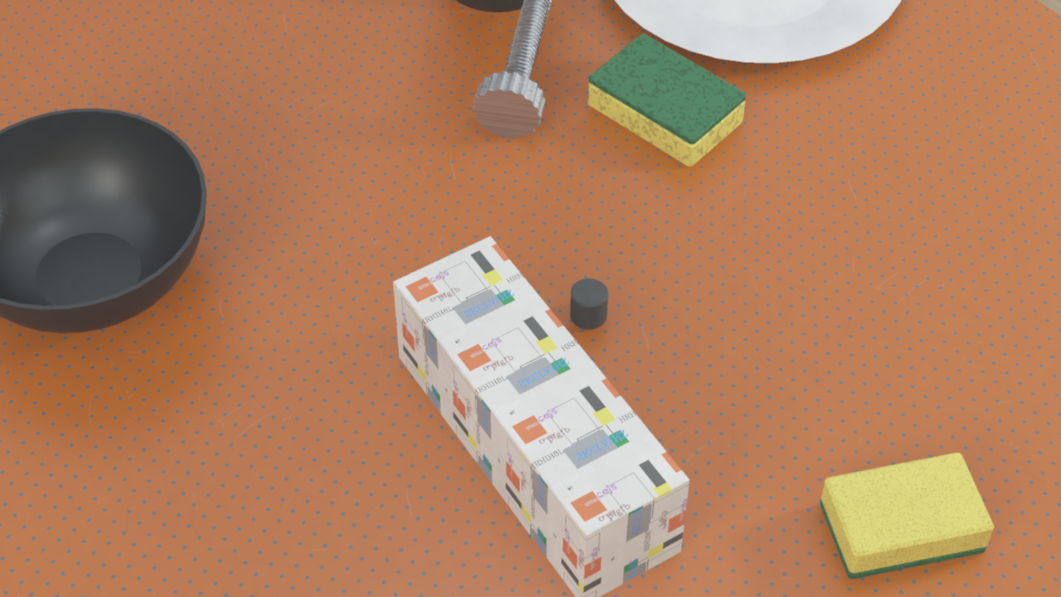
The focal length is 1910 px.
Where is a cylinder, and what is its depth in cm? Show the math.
Location: (588, 303)
Edge pixels: (589, 279), (589, 329)
Size in the image = 329 - 279 = 50 px
True size ~ 3.2 cm
Depth = focal length * true size / size in the image = 1910 * 3.2 / 50 = 122.2 cm
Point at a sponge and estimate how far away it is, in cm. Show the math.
Location: (666, 99)
Edge pixels: (607, 61), (726, 135)
Size in the image = sqrt((726 - 607)**2 + (135 - 61)**2) = 140 px
True size ~ 9.9 cm
Depth = focal length * true size / size in the image = 1910 * 9.9 / 140 = 135.1 cm
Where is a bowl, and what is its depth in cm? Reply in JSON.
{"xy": [94, 217], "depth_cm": 127.9}
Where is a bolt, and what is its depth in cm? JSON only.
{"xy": [514, 88], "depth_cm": 130.2}
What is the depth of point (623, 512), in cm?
104.9
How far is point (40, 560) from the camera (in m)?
1.118
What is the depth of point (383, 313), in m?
1.237
